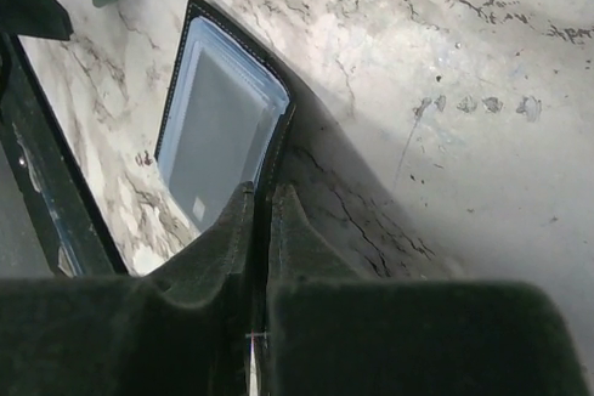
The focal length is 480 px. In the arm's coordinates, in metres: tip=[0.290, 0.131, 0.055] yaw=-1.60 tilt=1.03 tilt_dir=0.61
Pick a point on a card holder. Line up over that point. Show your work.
Card holder: at (230, 106)
Where the gripper would land: (357, 174)
Error right in the picture: about -0.058 m
Error up in the picture: about 0.025 m
Picture right, in the arm's axes = (cos(yaw), sin(yaw)) = (cos(-1.60), sin(-1.60)) = (-0.029, -1.000)
Picture up, in the arm's axes = (-sin(yaw), cos(yaw)) = (1.000, -0.029)
Move = error right * picture right + error up * picture up = -0.058 * (-0.029, -1.000) + 0.025 * (1.000, -0.029) = (0.027, 0.057) m
Goal = tip + move = (0.290, 0.131) + (0.027, 0.057) = (0.317, 0.188) m
Distance to move = sqrt(0.027^2 + 0.057^2) = 0.063 m
Lined up before moving (within 0.02 m)? 0.063 >= 0.02, so no
